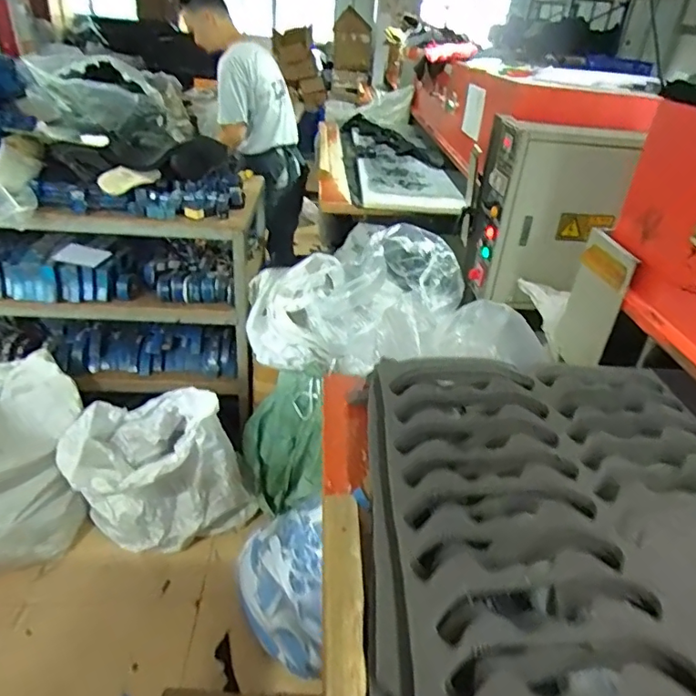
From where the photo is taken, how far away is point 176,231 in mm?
1562

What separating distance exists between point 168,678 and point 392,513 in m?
1.205

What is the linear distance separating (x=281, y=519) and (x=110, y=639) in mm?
581

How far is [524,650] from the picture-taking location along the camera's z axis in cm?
48.3

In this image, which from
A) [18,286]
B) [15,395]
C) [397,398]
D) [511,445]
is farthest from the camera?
[15,395]

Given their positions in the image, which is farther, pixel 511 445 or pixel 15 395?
pixel 15 395

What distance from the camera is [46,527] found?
5.348ft

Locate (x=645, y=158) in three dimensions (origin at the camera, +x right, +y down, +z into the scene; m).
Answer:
(0.543, -0.345, 0.895)

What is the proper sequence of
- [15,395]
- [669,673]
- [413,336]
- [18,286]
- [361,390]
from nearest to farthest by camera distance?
[669,673]
[361,390]
[413,336]
[18,286]
[15,395]

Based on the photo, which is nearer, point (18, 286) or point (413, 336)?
point (413, 336)

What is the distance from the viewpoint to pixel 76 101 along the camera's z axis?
83.87 inches

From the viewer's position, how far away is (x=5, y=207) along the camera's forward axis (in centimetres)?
132.9

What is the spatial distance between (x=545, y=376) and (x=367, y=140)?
216.7 cm

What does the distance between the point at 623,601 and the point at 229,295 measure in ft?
4.817

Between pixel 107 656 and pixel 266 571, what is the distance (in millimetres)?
506

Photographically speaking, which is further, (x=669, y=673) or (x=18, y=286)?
(x=18, y=286)

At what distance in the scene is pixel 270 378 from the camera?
1672mm

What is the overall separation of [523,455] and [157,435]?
131.8 cm

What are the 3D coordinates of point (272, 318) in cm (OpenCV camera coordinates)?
(-22.7, -9.2, 160.6)

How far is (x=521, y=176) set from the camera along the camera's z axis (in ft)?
4.353

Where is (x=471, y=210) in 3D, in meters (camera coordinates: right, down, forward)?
(0.408, -0.450, 1.656)

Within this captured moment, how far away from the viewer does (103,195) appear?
1.474 meters

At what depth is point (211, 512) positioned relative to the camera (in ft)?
5.886
